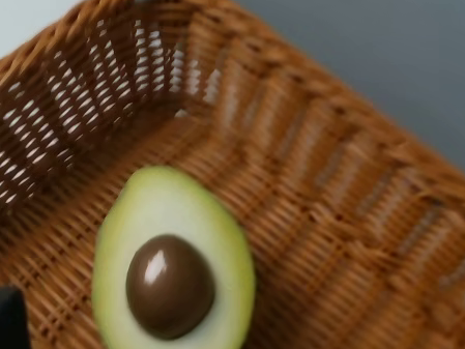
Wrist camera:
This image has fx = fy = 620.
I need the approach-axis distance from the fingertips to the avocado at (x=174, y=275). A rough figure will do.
4 inches
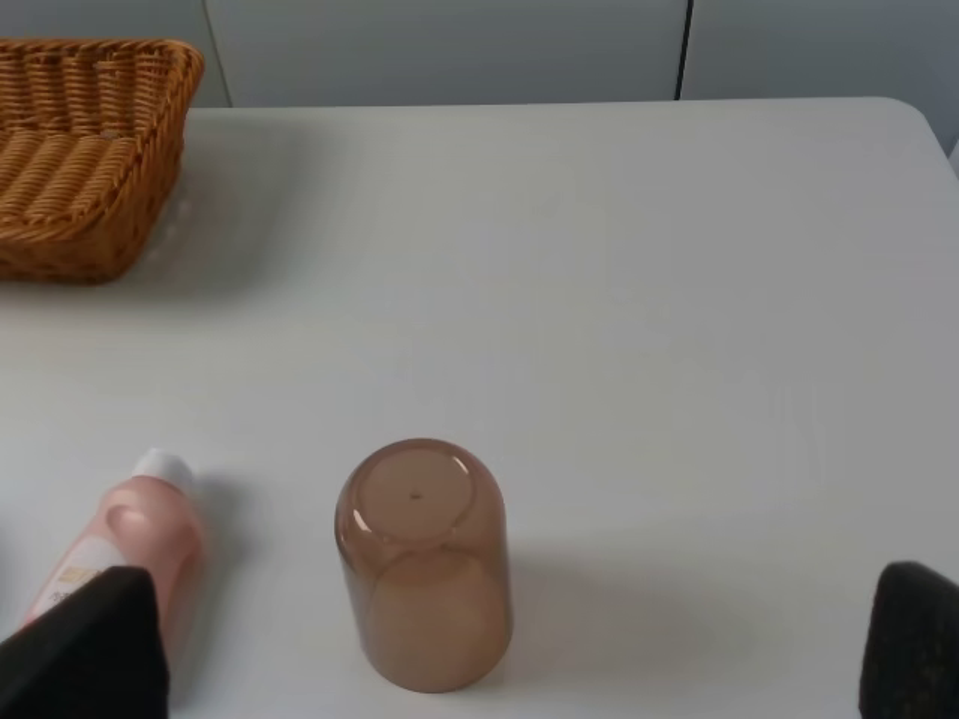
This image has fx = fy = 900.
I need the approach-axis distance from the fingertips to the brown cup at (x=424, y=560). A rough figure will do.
6 inches
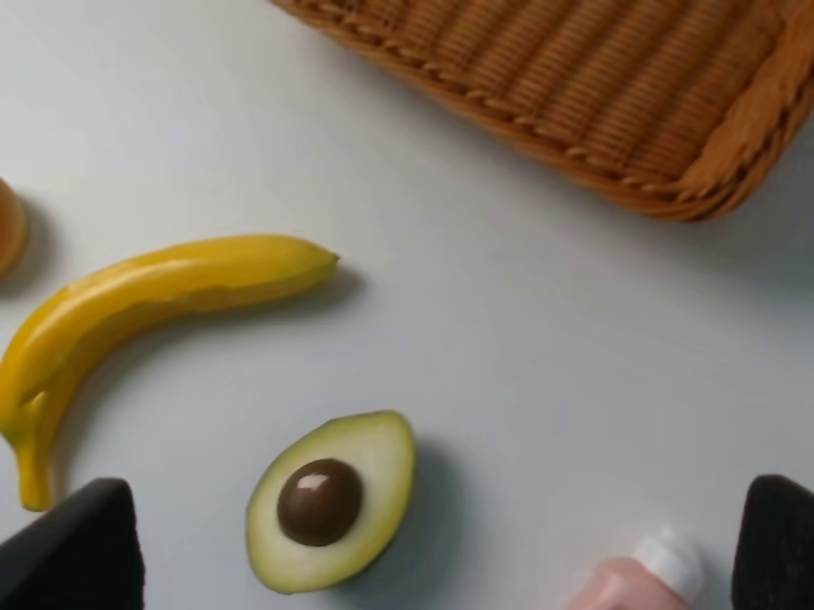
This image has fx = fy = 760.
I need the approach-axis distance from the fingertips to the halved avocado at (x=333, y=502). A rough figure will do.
7 inches
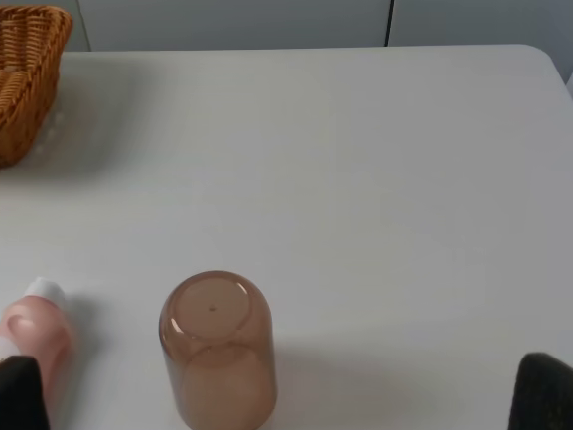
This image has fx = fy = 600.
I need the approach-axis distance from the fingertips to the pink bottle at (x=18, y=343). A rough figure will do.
9 inches
